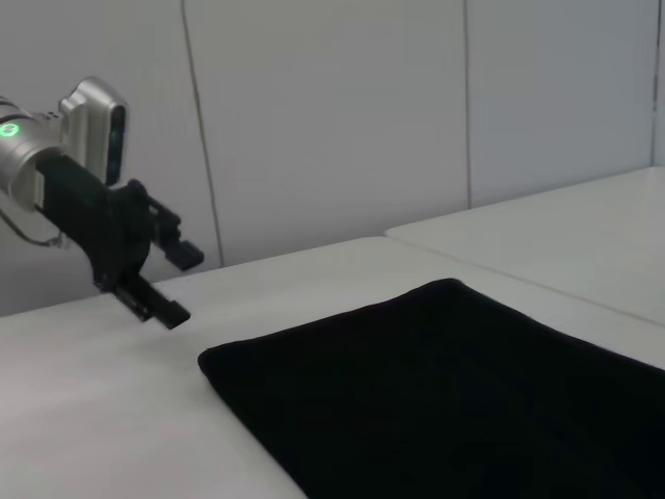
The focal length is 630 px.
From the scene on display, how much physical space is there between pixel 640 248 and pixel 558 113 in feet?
1.25

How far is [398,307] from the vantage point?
23.49 inches

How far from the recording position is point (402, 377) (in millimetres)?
464

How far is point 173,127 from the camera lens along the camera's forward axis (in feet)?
2.58

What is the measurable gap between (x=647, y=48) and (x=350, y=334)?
2.769ft

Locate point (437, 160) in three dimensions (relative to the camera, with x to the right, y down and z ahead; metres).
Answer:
(0.150, -0.137, 0.952)

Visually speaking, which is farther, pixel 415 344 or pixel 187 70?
pixel 187 70

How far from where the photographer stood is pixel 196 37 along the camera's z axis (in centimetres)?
77.1

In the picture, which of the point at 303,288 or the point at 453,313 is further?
the point at 303,288

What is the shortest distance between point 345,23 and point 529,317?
0.49 m

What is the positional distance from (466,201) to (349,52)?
30.0cm

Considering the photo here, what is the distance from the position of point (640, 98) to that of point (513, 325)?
0.74 m

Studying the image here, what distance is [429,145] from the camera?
0.94 m

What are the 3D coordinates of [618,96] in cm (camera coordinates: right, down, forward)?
(47.2, -26.1, 107.2)

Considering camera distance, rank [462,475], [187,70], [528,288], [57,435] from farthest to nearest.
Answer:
1. [187,70]
2. [528,288]
3. [57,435]
4. [462,475]

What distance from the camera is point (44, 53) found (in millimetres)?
710

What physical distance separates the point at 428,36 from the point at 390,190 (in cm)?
22.2

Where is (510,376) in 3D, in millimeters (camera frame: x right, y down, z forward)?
(123, 90, 452)

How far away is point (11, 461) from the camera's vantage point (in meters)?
0.41

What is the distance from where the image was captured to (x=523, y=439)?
377 mm

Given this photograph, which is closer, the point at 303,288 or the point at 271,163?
the point at 303,288

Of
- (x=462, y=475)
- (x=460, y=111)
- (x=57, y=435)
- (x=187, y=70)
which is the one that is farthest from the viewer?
(x=460, y=111)

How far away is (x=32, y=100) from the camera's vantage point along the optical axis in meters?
0.72
